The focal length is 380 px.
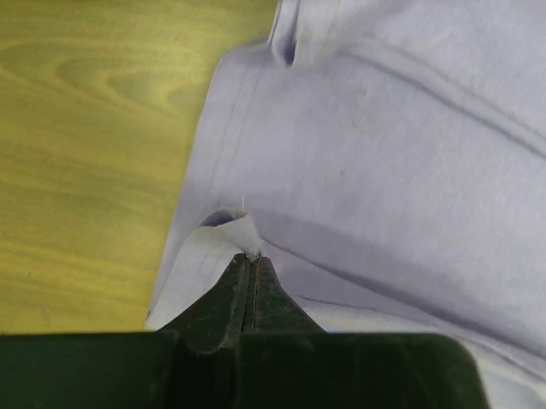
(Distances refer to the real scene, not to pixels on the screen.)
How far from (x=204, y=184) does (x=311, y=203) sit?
53 mm

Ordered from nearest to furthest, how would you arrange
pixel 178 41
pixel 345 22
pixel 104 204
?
pixel 345 22 → pixel 178 41 → pixel 104 204

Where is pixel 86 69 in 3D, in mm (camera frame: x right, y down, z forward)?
(-84, -61, 173)

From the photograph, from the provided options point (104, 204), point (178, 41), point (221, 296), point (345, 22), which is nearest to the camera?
point (221, 296)

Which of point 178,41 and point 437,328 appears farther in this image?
point 437,328

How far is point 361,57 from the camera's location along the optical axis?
0.168 meters

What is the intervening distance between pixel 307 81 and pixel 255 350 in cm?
15.6

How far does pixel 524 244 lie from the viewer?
194 mm

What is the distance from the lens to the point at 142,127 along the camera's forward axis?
0.589 ft

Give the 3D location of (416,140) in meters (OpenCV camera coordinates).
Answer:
(0.066, -0.030, 0.180)

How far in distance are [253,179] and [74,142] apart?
0.284ft

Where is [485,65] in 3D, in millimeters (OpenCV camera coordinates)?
(94, -61, 171)

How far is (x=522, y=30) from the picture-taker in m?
0.167

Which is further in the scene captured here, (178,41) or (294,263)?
(294,263)

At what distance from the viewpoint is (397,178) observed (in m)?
0.185

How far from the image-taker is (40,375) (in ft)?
0.102

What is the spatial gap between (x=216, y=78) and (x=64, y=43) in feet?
0.225

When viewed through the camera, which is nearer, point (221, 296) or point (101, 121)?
point (221, 296)

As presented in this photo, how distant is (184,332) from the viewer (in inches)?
2.96

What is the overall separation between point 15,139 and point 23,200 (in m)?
0.030

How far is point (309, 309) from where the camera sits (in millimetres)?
196

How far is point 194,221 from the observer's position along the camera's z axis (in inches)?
7.50

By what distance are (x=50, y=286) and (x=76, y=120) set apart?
91mm
